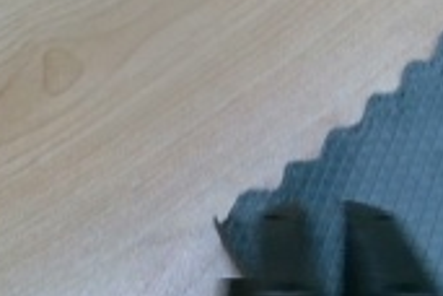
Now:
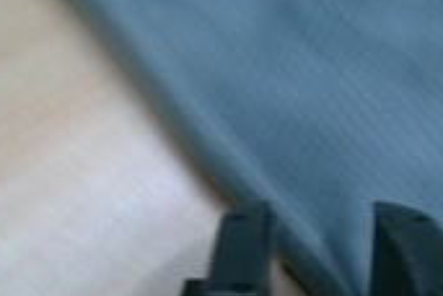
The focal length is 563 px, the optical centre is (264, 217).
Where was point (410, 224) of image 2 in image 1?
on the gripper
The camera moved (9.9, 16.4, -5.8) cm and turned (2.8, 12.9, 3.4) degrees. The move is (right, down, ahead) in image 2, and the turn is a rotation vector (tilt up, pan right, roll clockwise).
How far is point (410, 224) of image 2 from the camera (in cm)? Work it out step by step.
Match in image 1: it moves with the camera, so can't triangulate
Depth by eye ≈ 9.3 cm
